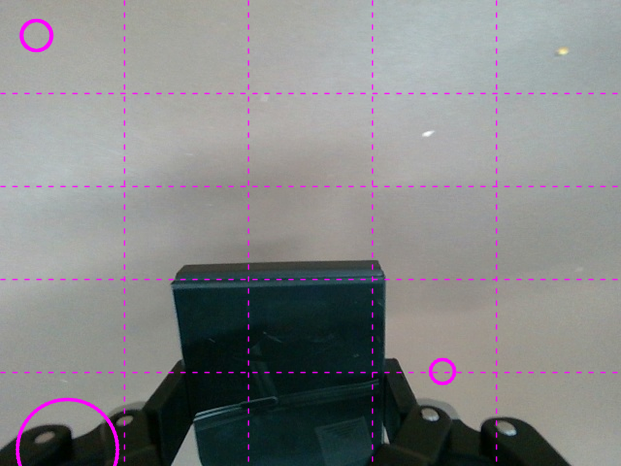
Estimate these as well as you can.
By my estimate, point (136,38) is 211 mm from the camera.
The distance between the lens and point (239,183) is 234 mm.
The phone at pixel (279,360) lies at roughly 138 mm from the camera.
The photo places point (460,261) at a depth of 246 mm.
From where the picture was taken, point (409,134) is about 223 mm away.
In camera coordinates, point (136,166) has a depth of 232 mm.
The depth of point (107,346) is 271 mm.
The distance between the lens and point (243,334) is 135 mm.
